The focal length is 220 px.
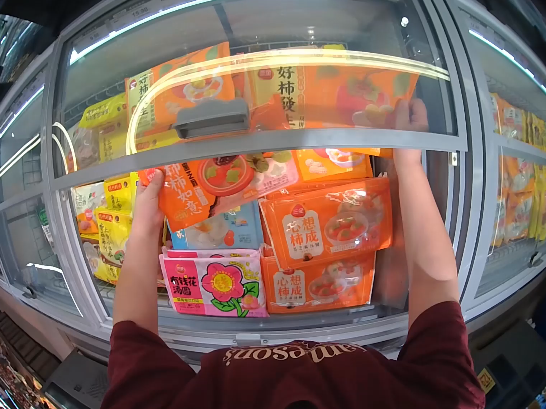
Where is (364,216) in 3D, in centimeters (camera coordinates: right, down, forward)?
(18.6, 2.4, 42.2)

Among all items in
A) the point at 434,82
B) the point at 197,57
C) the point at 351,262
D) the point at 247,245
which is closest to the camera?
the point at 434,82

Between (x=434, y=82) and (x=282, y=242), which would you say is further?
(x=282, y=242)

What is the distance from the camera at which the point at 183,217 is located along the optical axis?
0.39m

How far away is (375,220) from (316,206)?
13.0 centimetres

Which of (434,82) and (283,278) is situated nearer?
(434,82)

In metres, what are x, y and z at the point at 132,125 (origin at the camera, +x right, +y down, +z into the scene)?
(-0.324, -0.189, 0.417)

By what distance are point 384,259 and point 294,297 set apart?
235 mm

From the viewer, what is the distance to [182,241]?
1.709ft

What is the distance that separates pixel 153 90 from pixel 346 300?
672 millimetres

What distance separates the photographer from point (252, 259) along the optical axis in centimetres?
48.7

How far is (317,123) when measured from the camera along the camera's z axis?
1.153 feet

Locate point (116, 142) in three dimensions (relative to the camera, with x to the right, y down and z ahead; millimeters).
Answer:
(-462, -190, 518)

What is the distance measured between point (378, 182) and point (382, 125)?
13.6cm

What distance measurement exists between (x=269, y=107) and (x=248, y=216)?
0.26 metres

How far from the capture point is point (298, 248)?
0.45 m

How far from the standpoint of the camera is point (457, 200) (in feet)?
0.83

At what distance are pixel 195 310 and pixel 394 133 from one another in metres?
0.58

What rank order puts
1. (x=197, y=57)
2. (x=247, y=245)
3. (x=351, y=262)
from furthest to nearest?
(x=247, y=245), (x=351, y=262), (x=197, y=57)

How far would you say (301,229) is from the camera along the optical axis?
0.44 meters

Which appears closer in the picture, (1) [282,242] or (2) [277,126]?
(2) [277,126]

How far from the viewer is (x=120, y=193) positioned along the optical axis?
1.805 feet

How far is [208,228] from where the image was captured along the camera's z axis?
509 mm
